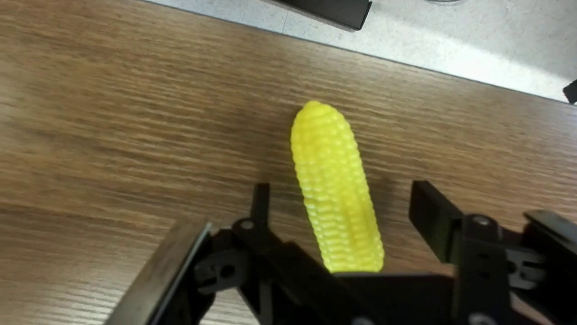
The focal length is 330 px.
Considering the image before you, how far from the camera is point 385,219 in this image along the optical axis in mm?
186

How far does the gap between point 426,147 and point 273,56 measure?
0.094 metres

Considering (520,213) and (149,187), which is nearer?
(149,187)

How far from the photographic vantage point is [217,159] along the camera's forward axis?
170 millimetres

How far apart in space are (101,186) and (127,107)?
0.043 m

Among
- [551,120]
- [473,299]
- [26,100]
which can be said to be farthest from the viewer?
[551,120]

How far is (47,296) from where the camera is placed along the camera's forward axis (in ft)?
0.576

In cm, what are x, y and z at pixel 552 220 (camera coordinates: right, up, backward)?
(9.6, -2.1, -12.1)

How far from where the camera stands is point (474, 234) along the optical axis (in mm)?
115

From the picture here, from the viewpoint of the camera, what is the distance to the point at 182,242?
0.350 ft

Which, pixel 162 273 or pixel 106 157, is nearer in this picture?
pixel 162 273

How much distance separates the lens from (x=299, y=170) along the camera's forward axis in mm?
166

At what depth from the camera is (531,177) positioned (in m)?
0.187

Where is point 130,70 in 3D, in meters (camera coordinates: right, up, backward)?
(-0.076, 0.045, -0.158)

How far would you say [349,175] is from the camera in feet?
0.529

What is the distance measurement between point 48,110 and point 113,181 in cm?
4.4

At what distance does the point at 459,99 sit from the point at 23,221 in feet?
0.766

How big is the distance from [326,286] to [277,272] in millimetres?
14

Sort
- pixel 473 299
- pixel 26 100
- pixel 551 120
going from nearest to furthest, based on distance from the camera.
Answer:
pixel 473 299
pixel 26 100
pixel 551 120

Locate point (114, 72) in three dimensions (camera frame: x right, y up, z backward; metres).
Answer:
(-0.084, 0.043, -0.158)

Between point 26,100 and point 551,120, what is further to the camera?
point 551,120

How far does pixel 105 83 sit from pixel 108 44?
0.060ft

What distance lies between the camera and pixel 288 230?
0.598 feet
